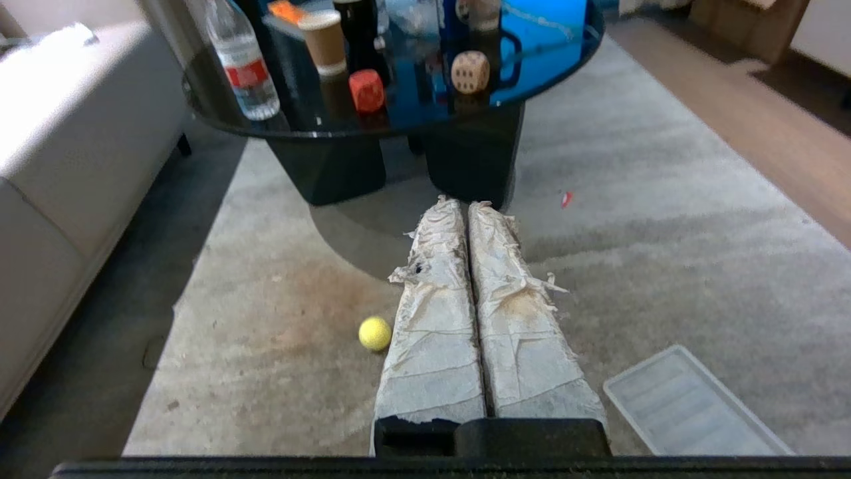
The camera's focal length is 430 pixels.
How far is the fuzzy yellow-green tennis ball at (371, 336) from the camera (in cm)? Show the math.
True size ≈ 6.3 cm
Edges: (363, 345), (386, 322)
Size in pixels = sqrt((386 - 363)^2 + (345 - 322)^2) = 33 px
Depth = focal length * true size / size in pixels = 430 * 6.3 / 33 = 82.1 cm
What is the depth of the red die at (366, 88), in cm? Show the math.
True size ≈ 6.8 cm
Edges: (361, 70), (373, 111)
Size in pixels = sqrt((373 - 361)^2 + (111 - 70)^2) = 43 px
Depth = focal length * true size / size in pixels = 430 * 6.8 / 43 = 68.0 cm
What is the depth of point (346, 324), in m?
0.941
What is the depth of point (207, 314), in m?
1.010
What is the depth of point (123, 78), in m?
1.104
